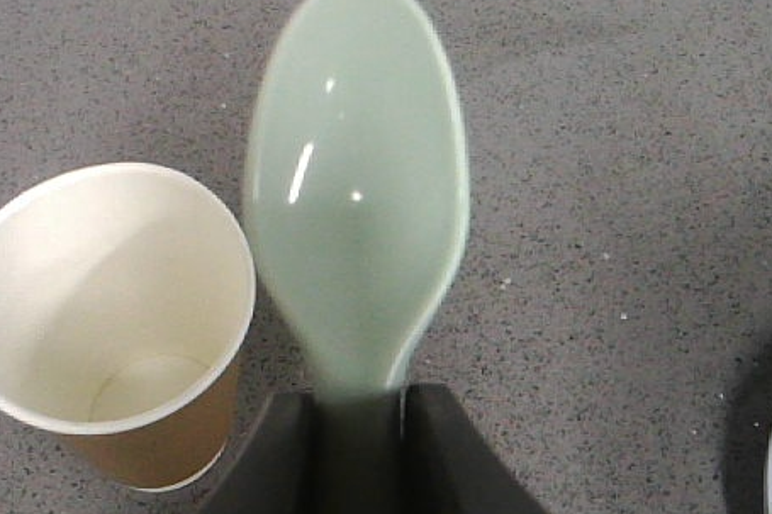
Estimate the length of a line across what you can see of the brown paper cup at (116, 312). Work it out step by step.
Physical size: about 8.5 cm
Opposite edges: (45, 430), (196, 182)
Size in pixels = sqrt((196 - 45)^2 + (430 - 182)^2) = 290 px
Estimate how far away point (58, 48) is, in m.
0.457
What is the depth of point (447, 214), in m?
0.120
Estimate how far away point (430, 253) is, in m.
0.119
